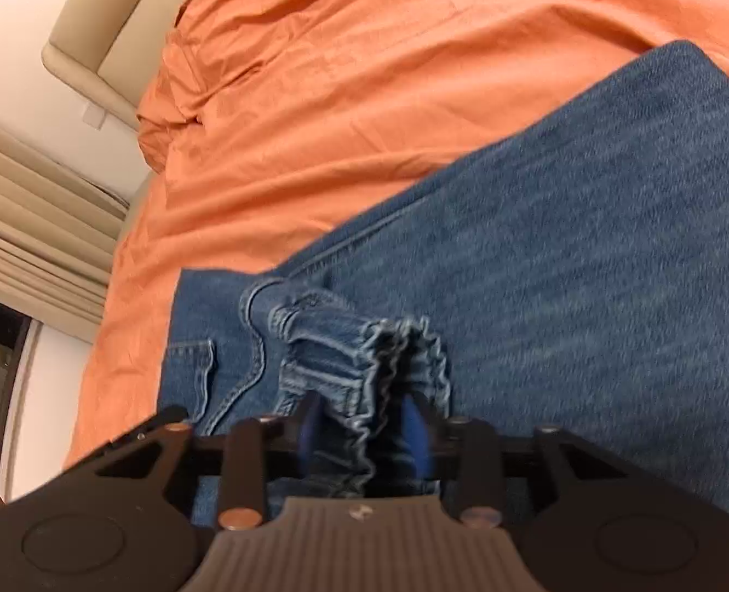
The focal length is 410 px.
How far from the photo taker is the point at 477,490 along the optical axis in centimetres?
6.5

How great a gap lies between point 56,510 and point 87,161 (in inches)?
71.88

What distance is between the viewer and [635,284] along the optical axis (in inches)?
5.23

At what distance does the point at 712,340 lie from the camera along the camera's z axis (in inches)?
4.10

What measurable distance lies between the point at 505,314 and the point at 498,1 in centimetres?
25.1

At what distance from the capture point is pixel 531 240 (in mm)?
172

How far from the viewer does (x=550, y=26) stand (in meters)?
0.199

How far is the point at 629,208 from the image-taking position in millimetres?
143

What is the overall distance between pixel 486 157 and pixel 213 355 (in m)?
0.179

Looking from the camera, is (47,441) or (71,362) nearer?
(47,441)

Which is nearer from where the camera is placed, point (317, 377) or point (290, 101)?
point (317, 377)

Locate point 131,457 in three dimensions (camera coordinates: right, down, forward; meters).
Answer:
(-0.050, 0.034, 0.073)

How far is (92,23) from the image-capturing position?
2.718 ft

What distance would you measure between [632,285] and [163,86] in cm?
103.3

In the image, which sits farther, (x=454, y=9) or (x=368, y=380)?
(x=454, y=9)

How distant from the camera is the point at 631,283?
134 mm

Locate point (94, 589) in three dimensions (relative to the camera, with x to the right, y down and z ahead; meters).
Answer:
(-0.035, 0.038, 0.034)

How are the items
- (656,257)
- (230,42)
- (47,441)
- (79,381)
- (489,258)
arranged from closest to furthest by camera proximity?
1. (656,257)
2. (489,258)
3. (230,42)
4. (47,441)
5. (79,381)

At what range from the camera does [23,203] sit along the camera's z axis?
1.111m

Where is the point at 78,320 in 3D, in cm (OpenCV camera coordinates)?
(-97.8, 7.8, 116.2)

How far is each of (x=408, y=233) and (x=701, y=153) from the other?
158mm

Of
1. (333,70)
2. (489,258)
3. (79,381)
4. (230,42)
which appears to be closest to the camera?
(489,258)

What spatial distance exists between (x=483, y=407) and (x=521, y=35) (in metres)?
0.228
